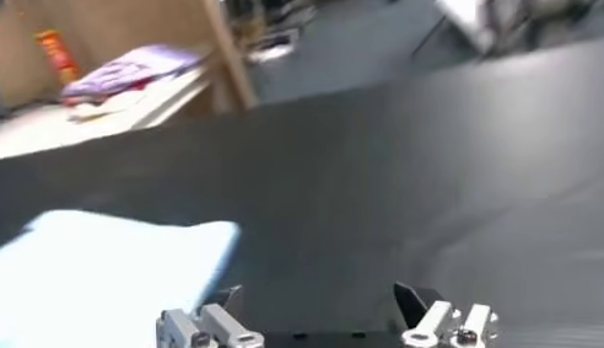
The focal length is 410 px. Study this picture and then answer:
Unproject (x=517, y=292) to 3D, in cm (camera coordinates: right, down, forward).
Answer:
(14.2, 7.7, 26.0)

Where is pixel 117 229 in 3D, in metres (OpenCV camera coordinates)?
(-0.193, 0.058, 0.417)

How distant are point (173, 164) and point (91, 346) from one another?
12.79 inches

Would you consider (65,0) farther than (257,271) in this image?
Yes

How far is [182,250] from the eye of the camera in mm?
360

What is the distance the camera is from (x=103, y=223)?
0.433 m

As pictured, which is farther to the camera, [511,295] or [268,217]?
[268,217]

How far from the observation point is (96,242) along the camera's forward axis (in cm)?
39.6

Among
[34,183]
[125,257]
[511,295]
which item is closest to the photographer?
[511,295]

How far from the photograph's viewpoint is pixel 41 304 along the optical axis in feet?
1.052

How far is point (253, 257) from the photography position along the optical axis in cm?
33.8

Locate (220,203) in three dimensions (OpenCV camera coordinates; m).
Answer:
(-0.088, 0.032, 0.434)

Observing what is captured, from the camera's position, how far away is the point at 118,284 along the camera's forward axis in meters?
0.328

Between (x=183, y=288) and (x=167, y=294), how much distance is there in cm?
1.3

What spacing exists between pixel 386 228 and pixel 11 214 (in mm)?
472

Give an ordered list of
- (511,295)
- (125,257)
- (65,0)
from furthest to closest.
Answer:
(65,0), (125,257), (511,295)

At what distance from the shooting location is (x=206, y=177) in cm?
50.1

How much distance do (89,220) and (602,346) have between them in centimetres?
46.5

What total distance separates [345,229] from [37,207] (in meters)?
0.414

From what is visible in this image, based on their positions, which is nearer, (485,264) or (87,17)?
(485,264)

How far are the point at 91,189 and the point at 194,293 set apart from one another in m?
0.314

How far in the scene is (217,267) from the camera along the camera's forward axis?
0.330m

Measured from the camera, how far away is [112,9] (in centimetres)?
143.1
